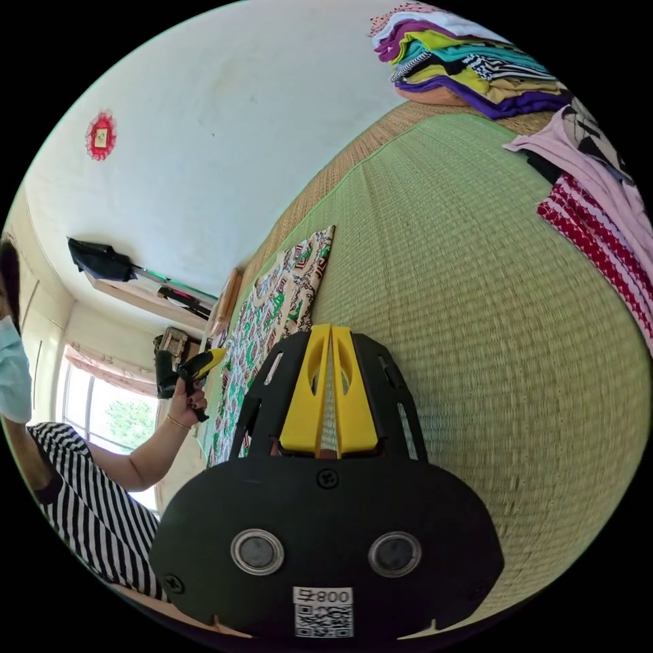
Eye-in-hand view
> what is distance between the point at (209, 292) and the point at (328, 224)
In centimetres, please. Round it.
131 centimeters.
> Guess how far the point at (221, 279) is from the lens. In centimetres, please. Round it.
113 centimeters.
> Please tell me the depth of the point at (328, 224) as seen from the camera. In centimetres, please. Round it.
32 centimeters.
> how far away is the point at (209, 292) from the camera in this shot
In centimetres, please. Round it.
126 centimeters.
> Range to the point at (219, 300), in centimetres? Round it.
116 centimeters.
